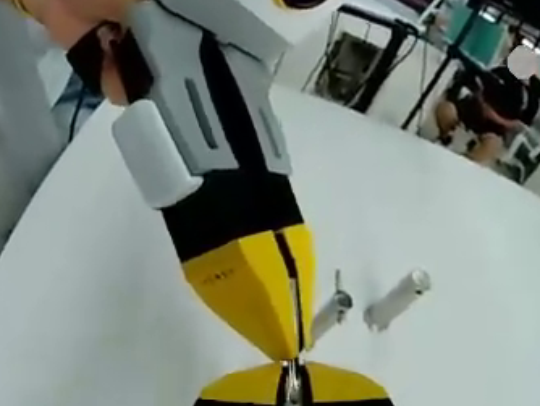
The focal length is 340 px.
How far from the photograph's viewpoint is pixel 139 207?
0.276m

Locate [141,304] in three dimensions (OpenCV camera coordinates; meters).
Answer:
(-0.089, 0.070, 0.217)

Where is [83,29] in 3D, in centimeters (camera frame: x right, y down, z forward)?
(-8.4, -7.9, 12.4)

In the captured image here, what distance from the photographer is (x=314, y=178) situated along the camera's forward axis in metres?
0.386

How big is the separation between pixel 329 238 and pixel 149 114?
0.840 ft

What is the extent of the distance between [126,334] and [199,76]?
17.0cm

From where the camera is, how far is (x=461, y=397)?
0.234 m

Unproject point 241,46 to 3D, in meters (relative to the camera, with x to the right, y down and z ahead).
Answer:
(-0.013, -0.070, 0.141)

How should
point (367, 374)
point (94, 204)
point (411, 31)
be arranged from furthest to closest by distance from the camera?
point (411, 31) > point (94, 204) > point (367, 374)

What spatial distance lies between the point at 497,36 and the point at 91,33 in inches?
75.20

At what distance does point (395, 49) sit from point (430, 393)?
2.588 ft

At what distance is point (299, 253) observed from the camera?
0.128m

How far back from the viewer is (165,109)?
0.093m

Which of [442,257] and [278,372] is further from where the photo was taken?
[442,257]

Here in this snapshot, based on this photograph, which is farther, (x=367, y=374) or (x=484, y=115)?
(x=484, y=115)

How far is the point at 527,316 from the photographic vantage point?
34.5cm

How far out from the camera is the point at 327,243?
319 mm

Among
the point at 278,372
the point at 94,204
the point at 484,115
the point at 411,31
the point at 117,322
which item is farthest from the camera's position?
the point at 484,115

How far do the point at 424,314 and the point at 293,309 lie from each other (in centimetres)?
24.1

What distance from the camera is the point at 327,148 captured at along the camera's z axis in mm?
445

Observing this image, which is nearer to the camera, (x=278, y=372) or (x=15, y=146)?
(x=278, y=372)

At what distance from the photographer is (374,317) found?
264mm

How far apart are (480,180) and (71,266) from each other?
67.6cm
